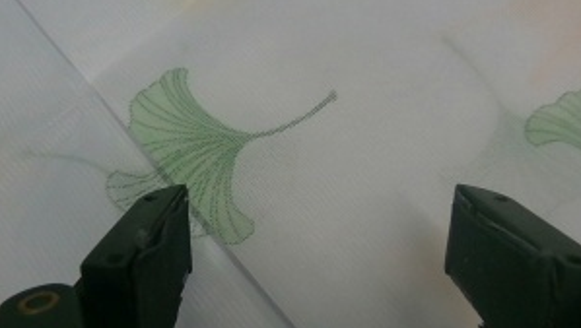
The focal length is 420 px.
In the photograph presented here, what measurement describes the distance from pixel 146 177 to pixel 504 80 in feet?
0.398

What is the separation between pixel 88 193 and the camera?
0.129 metres

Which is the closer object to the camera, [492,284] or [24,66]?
[492,284]

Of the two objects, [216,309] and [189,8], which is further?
[189,8]

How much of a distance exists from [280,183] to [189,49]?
57 millimetres

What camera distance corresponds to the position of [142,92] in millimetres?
140

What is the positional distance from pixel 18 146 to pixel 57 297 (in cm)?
8.9

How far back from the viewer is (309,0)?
15.1 centimetres

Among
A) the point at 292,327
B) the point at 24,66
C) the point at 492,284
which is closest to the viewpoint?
the point at 492,284

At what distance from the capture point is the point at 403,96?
0.141 m

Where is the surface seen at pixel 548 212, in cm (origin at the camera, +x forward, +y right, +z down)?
(13.0, 7.9, 1.5)

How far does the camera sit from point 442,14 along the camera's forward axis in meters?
0.150

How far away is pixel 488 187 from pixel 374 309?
2.08 inches

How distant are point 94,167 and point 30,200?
0.022m

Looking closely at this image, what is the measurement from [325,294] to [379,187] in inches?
1.45

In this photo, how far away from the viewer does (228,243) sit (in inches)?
4.92

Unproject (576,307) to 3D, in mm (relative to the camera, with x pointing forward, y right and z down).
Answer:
(66, 45, 23)

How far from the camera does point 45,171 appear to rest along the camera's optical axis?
131 mm

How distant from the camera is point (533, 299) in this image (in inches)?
2.74

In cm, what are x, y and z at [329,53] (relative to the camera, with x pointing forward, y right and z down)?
(14.6, 1.3, -3.7)

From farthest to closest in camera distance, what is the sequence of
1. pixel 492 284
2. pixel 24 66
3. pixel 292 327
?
pixel 24 66
pixel 292 327
pixel 492 284

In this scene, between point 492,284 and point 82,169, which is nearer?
point 492,284

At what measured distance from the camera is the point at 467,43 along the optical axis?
14.8 centimetres
